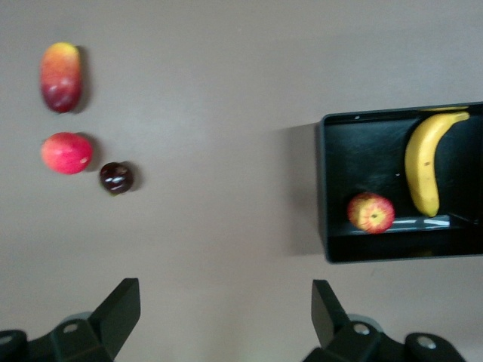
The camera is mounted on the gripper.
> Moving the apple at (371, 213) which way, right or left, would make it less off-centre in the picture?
left
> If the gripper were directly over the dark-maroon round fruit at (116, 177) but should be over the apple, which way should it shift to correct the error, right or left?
right
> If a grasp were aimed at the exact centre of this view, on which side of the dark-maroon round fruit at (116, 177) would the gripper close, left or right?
right
